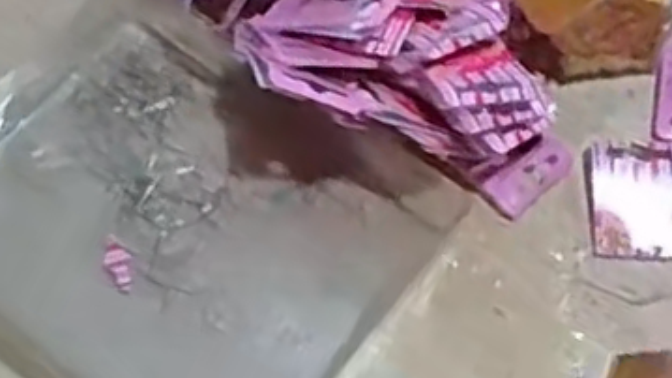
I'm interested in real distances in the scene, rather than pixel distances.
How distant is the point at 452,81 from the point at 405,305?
0.10 meters

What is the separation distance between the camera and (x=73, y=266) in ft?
1.58

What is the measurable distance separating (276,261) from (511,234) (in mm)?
111

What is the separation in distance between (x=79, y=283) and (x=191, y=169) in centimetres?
7.6

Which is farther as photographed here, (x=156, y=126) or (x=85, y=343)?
(x=156, y=126)

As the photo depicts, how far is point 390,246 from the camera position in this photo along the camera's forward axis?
1.634 ft

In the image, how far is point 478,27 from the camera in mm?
496

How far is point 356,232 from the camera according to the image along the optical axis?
500 mm

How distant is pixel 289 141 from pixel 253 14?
0.215 feet

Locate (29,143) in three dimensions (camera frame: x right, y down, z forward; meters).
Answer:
(-0.149, -0.022, 0.511)

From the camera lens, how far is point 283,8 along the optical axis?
0.49 meters

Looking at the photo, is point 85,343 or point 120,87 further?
point 120,87

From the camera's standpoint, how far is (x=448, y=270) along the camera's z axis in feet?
1.61

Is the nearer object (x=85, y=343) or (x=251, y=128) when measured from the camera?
(x=85, y=343)

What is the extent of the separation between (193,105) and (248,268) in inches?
3.60

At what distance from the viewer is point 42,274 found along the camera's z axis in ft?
1.58

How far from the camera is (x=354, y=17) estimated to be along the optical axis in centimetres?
48.1

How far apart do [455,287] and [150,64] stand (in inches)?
7.50

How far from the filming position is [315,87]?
0.45m

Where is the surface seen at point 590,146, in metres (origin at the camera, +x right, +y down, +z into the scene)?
(0.123, -0.020, 0.514)

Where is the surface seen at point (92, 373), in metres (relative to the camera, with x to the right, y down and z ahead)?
(-0.109, 0.083, 0.470)
